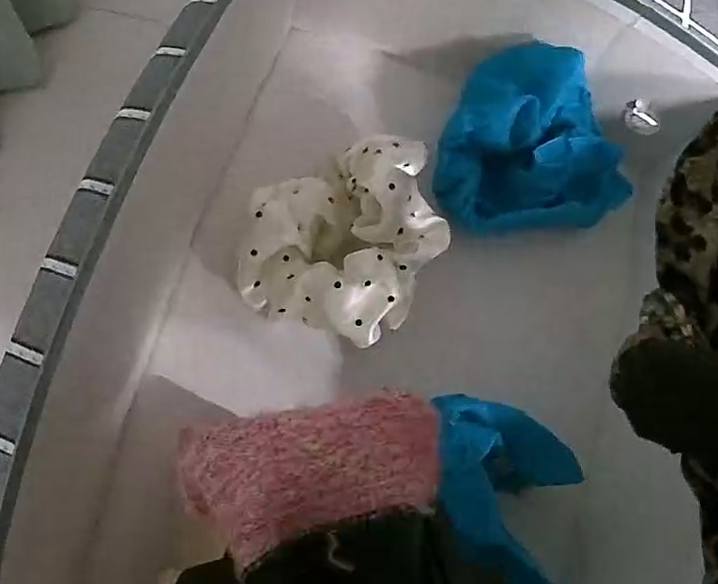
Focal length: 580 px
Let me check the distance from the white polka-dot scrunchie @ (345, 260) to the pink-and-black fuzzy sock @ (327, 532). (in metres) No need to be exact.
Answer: 0.13 m
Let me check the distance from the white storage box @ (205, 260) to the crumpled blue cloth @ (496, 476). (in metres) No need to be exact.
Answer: 0.14 m
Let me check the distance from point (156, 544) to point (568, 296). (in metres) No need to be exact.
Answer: 0.21 m
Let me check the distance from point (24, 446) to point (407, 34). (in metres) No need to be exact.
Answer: 0.23 m
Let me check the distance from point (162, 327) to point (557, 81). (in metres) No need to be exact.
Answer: 0.19 m
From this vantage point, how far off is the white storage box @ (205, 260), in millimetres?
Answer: 229 mm
